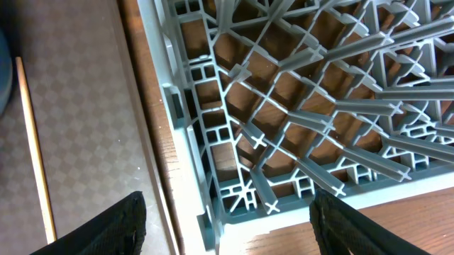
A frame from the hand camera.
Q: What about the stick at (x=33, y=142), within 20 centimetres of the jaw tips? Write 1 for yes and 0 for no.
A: 0
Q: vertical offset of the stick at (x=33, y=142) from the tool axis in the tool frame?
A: 5.0 centimetres down
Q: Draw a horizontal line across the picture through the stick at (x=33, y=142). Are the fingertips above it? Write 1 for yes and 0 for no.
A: 0
